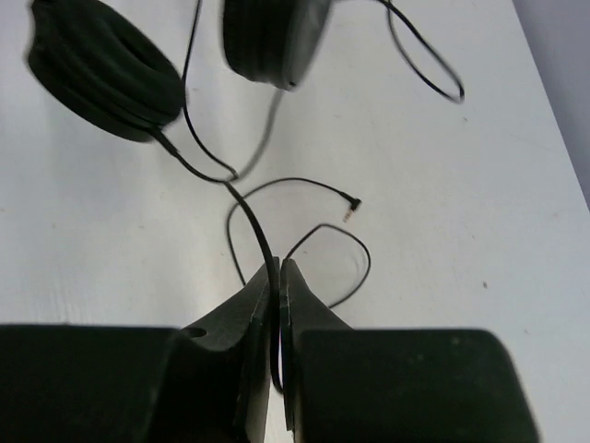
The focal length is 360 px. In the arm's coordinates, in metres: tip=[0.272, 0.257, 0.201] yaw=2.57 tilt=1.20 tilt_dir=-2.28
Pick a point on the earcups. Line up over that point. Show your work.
Earcups: at (102, 69)
Going straight down, the gripper lands at: (219, 301)
Error right in the picture ≈ -0.078 m
Error up in the picture ≈ 0.078 m
Picture right, in the arm's axes = (cos(yaw), sin(yaw)) = (cos(2.57), sin(2.57)) = (-0.841, 0.541)
Picture up, in the arm's axes = (-sin(yaw), cos(yaw)) = (-0.541, -0.841)
Move = error right × picture right + error up × picture up = -0.078 × (-0.841, 0.541) + 0.078 × (-0.541, -0.841) = (0.023, -0.108) m
Goal = tip + move = (0.272, 0.257) + (0.023, -0.108) = (0.295, 0.149) m
Length of the move = √(0.023² + (-0.108)²) = 0.110 m
Lined up before moving (within 0.02 m)? 0.110 ≥ 0.02, so no
